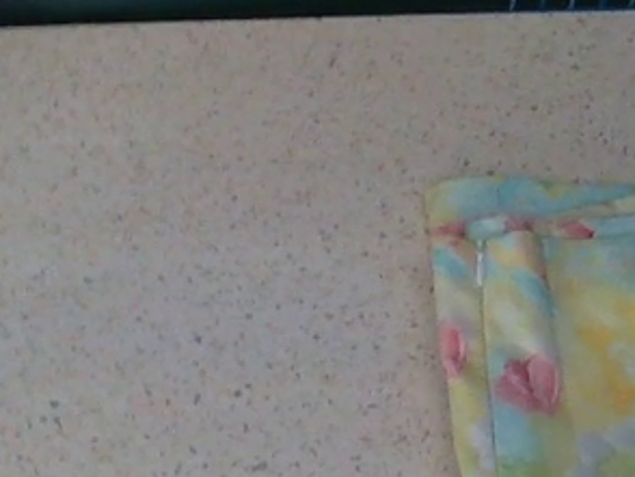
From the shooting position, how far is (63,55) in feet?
1.735

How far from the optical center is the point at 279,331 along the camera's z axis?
1.399ft

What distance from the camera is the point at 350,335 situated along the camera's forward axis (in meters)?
0.423

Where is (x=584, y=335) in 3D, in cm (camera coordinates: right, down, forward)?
(12.3, 4.5, 39.2)

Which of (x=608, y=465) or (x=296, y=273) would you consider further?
(x=296, y=273)

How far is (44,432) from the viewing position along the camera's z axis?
0.404 metres

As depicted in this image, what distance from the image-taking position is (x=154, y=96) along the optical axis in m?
0.509

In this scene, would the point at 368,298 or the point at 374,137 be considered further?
the point at 374,137

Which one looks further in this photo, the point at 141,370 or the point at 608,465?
the point at 141,370

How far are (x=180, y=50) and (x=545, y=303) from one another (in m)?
0.273

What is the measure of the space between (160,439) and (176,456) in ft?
0.039

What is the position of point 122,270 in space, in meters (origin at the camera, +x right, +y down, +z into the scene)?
(-0.104, 0.018, 0.449)

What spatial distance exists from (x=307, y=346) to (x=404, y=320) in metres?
0.051

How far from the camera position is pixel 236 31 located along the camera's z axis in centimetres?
53.2

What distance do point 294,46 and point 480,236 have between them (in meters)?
0.184

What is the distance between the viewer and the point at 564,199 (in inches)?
17.54

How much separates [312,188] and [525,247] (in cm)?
12.5

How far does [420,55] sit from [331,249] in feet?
0.467

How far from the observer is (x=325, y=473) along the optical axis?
38.8cm

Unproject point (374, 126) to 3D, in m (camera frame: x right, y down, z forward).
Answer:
(0.032, -0.064, 0.489)

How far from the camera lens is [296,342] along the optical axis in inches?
16.66

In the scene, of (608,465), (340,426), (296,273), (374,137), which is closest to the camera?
(608,465)

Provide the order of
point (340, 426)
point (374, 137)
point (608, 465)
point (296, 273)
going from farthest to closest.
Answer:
point (374, 137), point (296, 273), point (340, 426), point (608, 465)
